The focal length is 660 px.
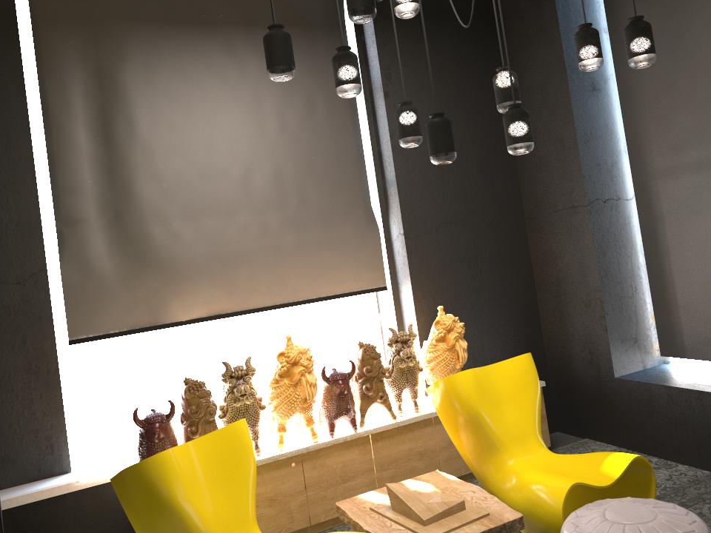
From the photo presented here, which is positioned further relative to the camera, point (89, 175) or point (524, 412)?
point (89, 175)

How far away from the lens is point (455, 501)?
3209 mm

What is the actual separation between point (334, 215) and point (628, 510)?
271 centimetres

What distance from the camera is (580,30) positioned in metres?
3.22

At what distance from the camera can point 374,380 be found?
13.4ft

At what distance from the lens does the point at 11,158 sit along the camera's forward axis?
12.7 ft

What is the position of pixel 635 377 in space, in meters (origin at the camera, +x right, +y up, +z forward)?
(1.91, -0.75, 4.52)

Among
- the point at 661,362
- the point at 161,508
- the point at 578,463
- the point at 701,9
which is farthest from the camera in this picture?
the point at 661,362

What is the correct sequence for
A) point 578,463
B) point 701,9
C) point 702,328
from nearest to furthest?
point 578,463 < point 701,9 < point 702,328

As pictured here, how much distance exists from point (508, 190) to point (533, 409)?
6.48ft

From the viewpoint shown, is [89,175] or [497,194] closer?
[89,175]

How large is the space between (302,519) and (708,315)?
2.90 m

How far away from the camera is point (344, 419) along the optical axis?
4055 mm

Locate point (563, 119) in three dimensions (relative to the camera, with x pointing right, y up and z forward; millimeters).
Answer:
(1493, 1055, 4637)

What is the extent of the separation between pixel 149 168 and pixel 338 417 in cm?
197

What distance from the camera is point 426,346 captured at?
433cm

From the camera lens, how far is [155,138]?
4210 millimetres

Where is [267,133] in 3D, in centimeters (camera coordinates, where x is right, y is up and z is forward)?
(-62, 93, 455)

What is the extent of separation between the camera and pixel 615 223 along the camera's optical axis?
15.3 feet

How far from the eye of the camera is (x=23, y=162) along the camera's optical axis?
12.8 feet

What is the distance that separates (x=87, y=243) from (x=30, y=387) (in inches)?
35.3

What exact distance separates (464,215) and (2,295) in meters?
3.13

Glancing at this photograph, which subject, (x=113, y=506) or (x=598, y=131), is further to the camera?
(x=598, y=131)
